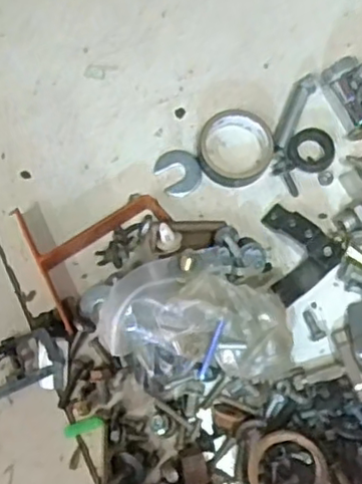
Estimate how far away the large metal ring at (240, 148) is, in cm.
47.2
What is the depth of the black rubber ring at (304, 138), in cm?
47.7
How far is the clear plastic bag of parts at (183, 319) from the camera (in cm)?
41.6
